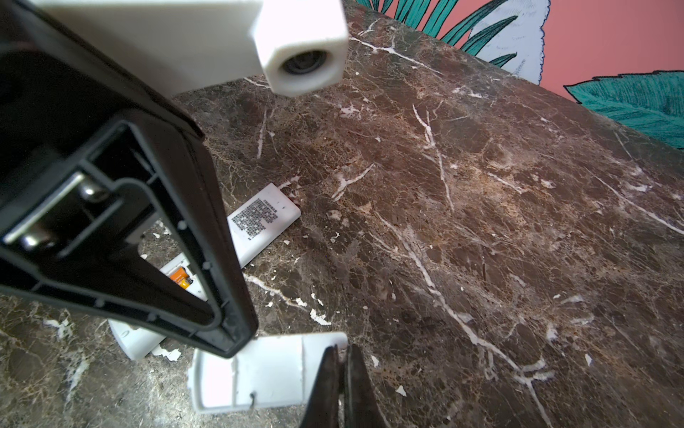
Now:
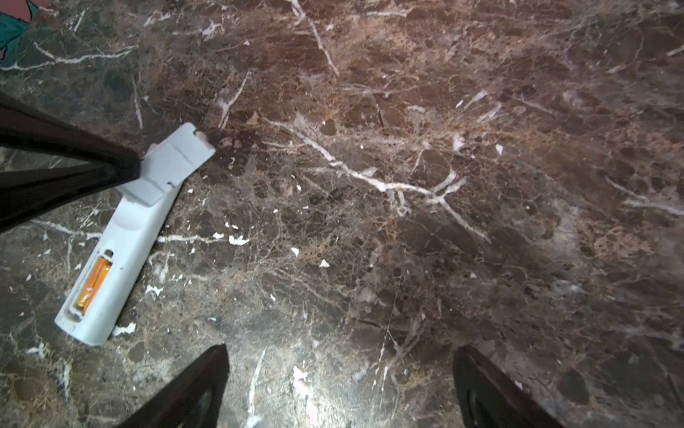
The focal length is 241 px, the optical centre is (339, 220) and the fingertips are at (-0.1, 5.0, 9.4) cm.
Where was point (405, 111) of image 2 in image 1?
[508, 276]
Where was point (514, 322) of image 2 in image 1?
out of view
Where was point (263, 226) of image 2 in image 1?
[349, 316]
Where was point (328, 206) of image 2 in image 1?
[418, 330]
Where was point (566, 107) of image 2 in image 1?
[652, 351]
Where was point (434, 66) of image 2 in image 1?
[539, 250]
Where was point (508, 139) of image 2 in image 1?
[597, 354]
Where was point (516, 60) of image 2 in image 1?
[611, 284]
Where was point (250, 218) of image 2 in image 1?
[338, 301]
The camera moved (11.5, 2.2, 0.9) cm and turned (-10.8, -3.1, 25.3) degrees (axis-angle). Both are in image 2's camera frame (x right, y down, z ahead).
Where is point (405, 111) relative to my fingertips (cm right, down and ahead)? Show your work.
Match in image 1: (508, 276)
Lens distortion: small
With the camera's turn undone = (508, 276) rotated by (10.8, 3.1, -25.3) degrees = (527, 149)
Disparity in x = 527 − 405 = 122 px
Pixels from centre = 527 − 339 = 188 px
Depth = (focal length × move right − pixels from centre × move ahead) / disparity = (241 × 11.5 − 188 × 0.9) / 122 = (2771.5 − 169.2) / 122 = 2602.3 / 122 = 21.3 cm
Right of the camera ≈ 5.9 cm
Down from the camera ≈ -9.1 cm
From the fingertips = (right, down, depth) − fingertips = (5.9, -9.1, 21.3) − (-0.1, 5.0, 9.4) = (6.0, -14.1, 11.9) cm
Is that point where the fingertips would close? no
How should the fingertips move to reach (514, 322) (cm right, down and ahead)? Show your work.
Match in image 1: out of view, so can't triangulate
Depth ≈ 16.0 cm
Right of the camera ≈ 11.7 cm
Down from the camera ≈ 6.3 cm
From the fingertips = (right, down, depth) − fingertips = (11.7, 6.3, 16.0) − (-0.1, 5.0, 9.4) = (11.8, 1.3, 6.6) cm
Is that point where the fingertips would close? no
